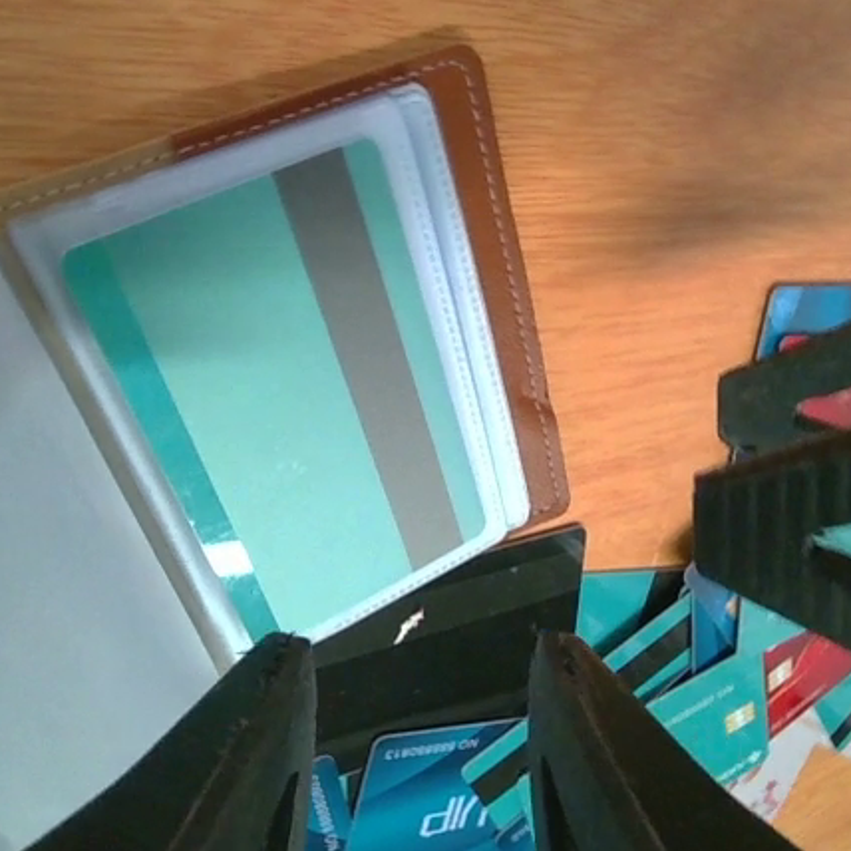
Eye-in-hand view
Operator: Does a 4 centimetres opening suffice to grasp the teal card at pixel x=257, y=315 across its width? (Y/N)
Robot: N.
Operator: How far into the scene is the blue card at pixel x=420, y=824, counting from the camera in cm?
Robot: The blue card at pixel x=420, y=824 is at a depth of 20.5 centimetres.
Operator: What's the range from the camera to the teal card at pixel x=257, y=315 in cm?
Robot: Along the camera's viewing axis, the teal card at pixel x=257, y=315 is 13.0 centimetres out.
